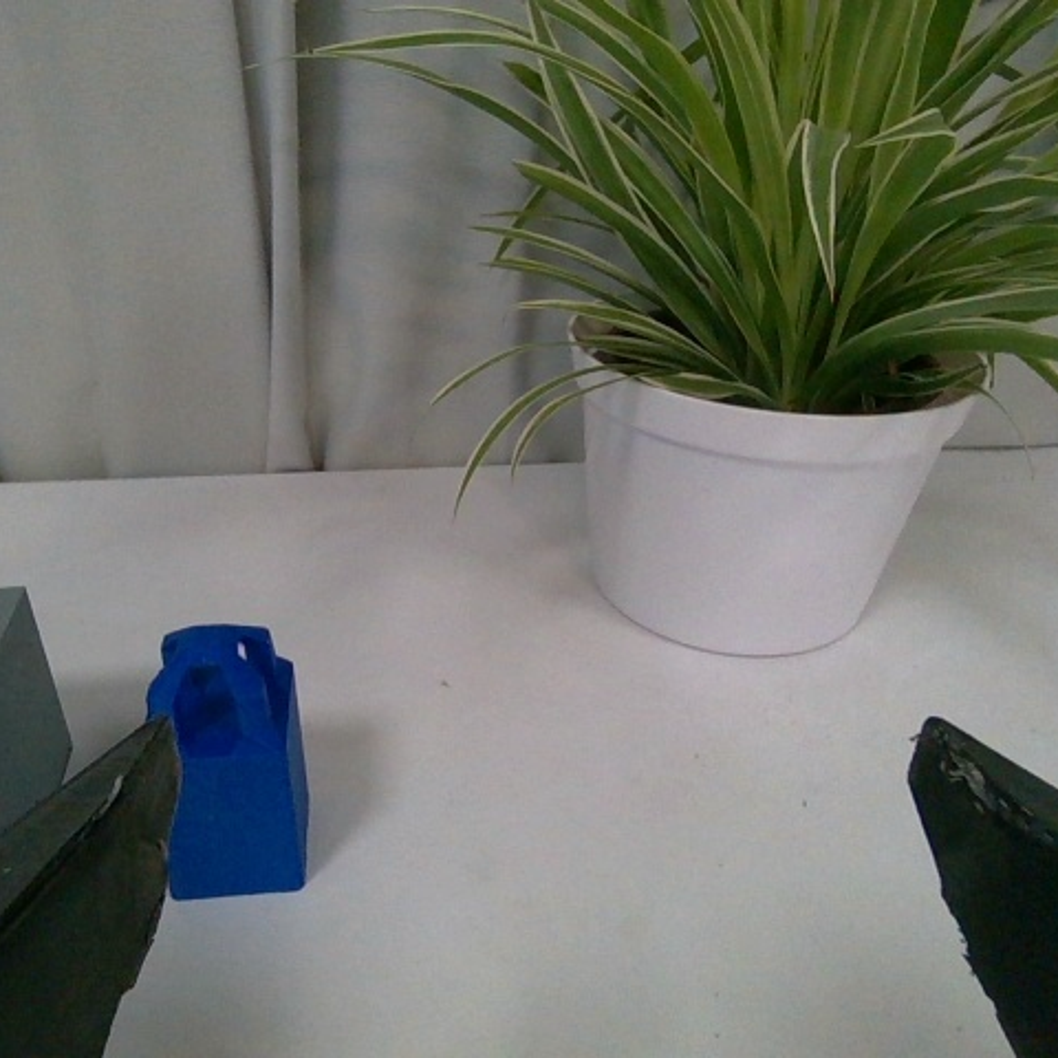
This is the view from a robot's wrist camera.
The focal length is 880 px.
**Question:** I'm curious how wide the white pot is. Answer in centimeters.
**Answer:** 14.3 centimetres

